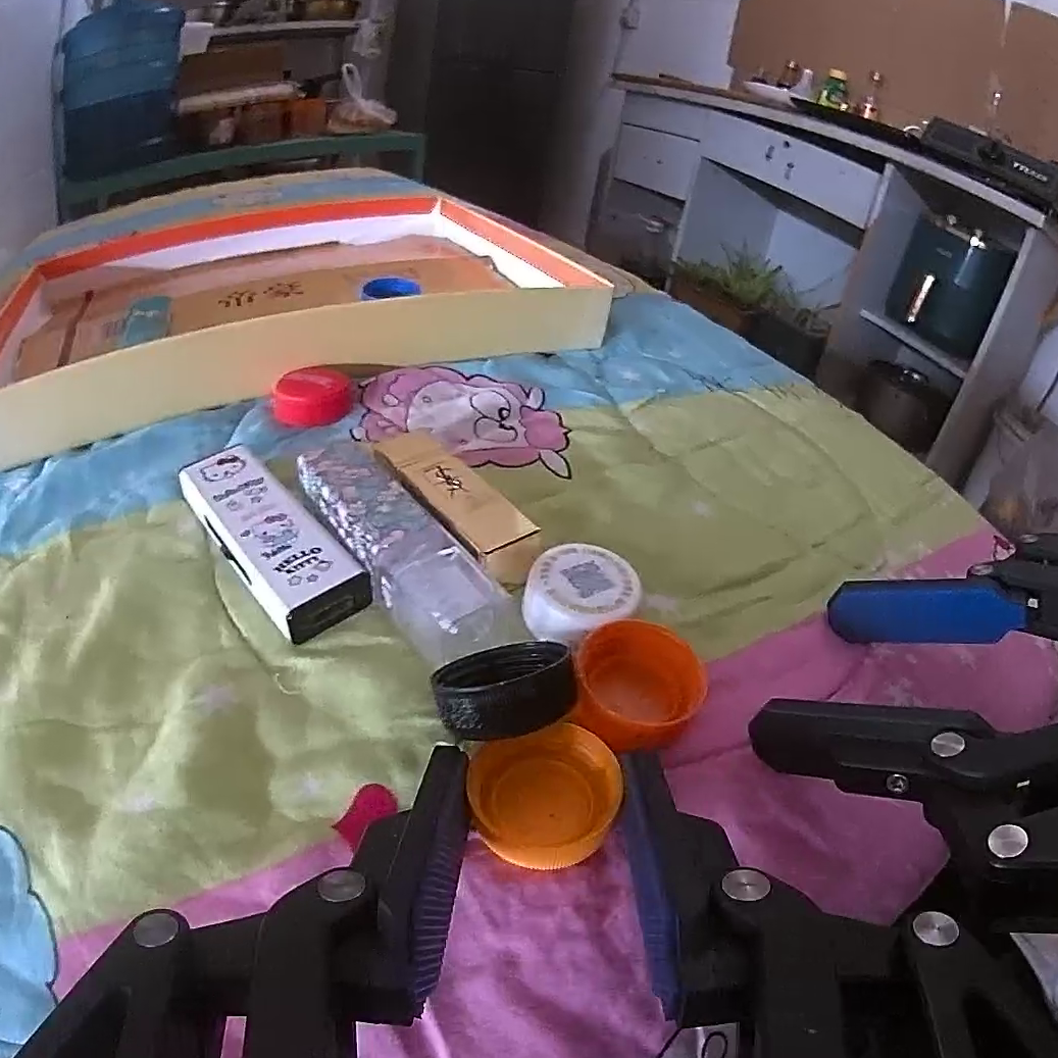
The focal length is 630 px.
If columns are counted from the image's left edge, is the white round lid's column number minus the red cap @ (x=312, y=396)'s negative or positive?
Answer: positive
Measuring each object's horizontal distance from the right edge of the image, which is farther, the red cap @ (x=312, y=396) or the white round lid?
Answer: the red cap
To touch the red cap @ (x=312, y=396), would the camera have to travel farther than the black ribbed screw cap @ (x=503, y=689) is from it?
Answer: yes
Would the black ribbed screw cap @ (x=503, y=689) need a longer hook than the red cap @ (x=312, y=396) to pull it in to the camera?
Answer: no
